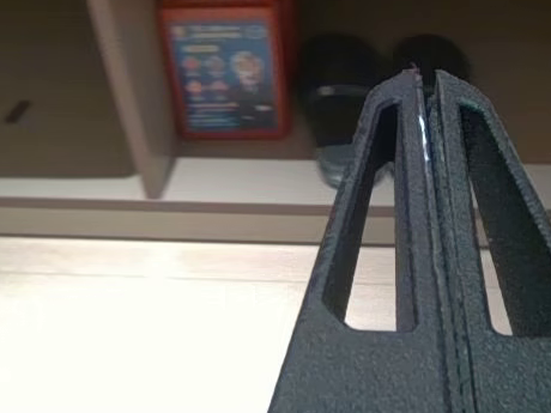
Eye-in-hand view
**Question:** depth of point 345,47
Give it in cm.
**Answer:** 105.0

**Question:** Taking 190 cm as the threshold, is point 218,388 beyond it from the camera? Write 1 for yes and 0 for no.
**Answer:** 0

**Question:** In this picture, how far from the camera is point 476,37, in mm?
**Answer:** 1092

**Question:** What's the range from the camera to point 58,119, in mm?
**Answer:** 1050

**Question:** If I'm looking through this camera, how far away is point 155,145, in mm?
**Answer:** 903

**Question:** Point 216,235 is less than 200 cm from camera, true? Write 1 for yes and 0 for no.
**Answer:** 1

